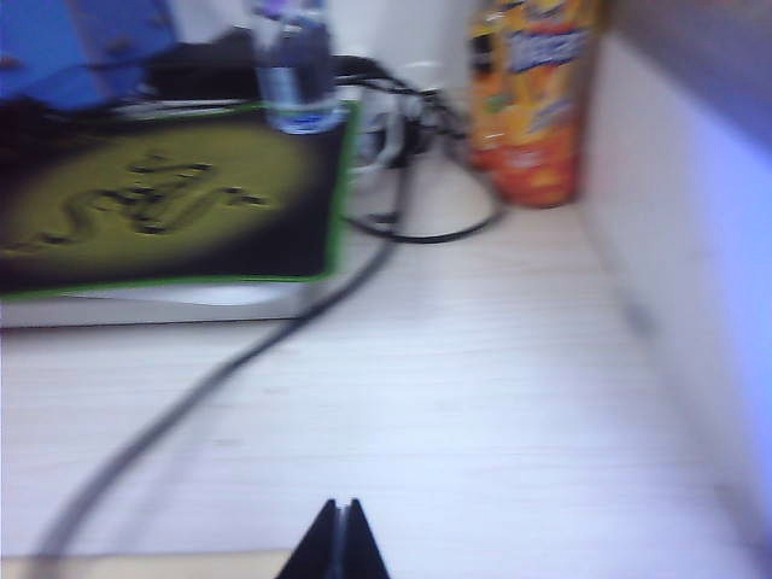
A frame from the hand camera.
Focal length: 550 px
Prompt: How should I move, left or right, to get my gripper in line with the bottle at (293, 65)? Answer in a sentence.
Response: The bottle at (293, 65) is positioned to the gripper's left.

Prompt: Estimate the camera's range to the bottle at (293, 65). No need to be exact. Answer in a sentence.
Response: The bottle at (293, 65) lies at roughly 39 cm from the camera.

